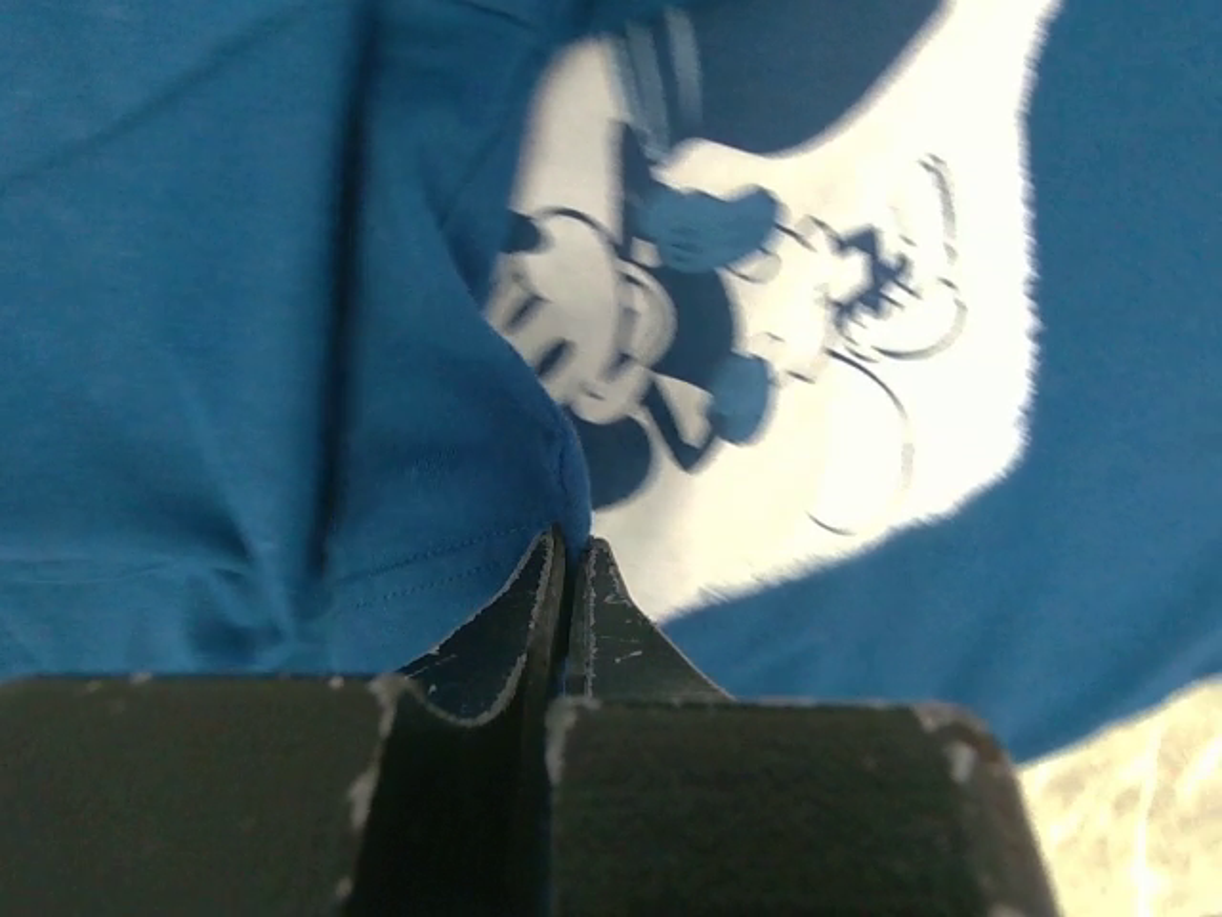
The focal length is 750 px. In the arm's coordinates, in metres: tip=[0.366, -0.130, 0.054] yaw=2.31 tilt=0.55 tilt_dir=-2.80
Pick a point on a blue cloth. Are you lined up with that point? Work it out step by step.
Blue cloth: at (440, 554)
Spot straight below the gripper: (557, 499)
Gap right in the picture ≈ -0.028 m
Gap up in the picture ≈ -0.015 m
Picture right, in the arm's axes = (cos(yaw), sin(yaw)) = (cos(2.31), sin(2.31)) = (-0.674, 0.739)
Picture up, in the arm's axes = (-sin(yaw), cos(yaw)) = (-0.739, -0.674)
Move = gap right × picture right + gap up × picture up = -0.028 × (-0.674, 0.739) + (-0.015) × (-0.739, -0.674) = (0.030, -0.011) m
Goal = tip + move = (0.366, -0.130) + (0.030, -0.011) = (0.396, -0.141) m
Length of the move = √(0.030² + (-0.011)²) = 0.032 m
Lined up (within 0.02 m)? 0.032 ≥ 0.02, so no
